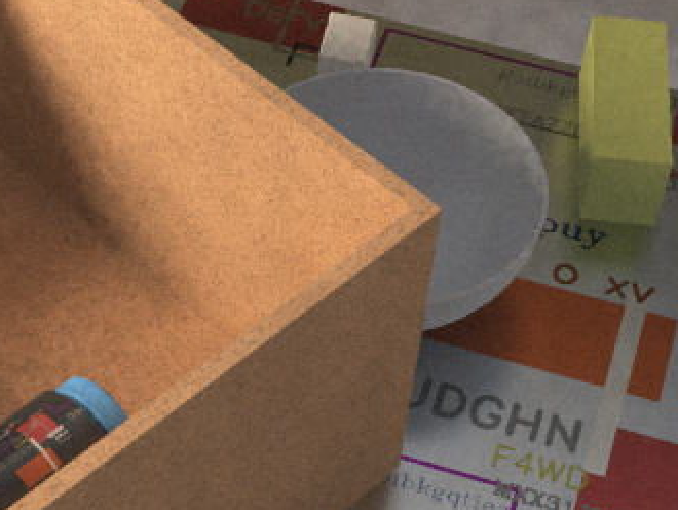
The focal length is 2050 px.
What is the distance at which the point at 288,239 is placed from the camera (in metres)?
1.118

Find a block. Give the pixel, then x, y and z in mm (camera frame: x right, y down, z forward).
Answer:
[623,122], at (178, -83, 1298)

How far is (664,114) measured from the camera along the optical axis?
1.306 metres

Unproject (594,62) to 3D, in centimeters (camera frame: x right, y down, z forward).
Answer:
(16.4, -12.4, 133.2)

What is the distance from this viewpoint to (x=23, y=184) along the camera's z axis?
1300 millimetres

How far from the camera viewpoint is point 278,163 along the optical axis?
108.4cm

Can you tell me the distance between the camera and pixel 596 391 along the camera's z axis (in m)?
1.230

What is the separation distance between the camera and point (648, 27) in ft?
4.454

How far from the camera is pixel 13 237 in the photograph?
4.168 feet

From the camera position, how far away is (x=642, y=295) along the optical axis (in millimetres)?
1282

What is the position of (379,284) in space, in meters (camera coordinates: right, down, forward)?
(0.020, 0.015, 1.014)
